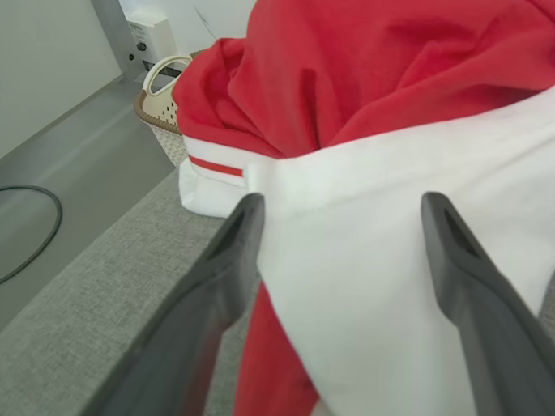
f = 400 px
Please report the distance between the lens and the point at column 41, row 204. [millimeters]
Estimated at 625 mm.

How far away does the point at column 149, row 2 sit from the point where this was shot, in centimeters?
It's roughly 66.8 cm from the lens.

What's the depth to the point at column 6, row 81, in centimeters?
About 59.3 cm from the camera.

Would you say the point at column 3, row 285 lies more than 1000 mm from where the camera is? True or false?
False

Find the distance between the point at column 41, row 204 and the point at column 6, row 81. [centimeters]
Best guess: 18.1 cm.

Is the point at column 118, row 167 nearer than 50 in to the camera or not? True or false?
True

